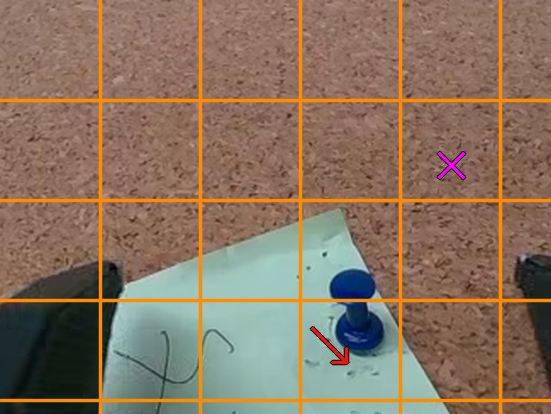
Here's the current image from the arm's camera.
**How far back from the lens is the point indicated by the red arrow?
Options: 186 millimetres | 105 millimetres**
105 millimetres

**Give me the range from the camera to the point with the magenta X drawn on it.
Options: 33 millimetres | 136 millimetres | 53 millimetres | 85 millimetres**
136 millimetres

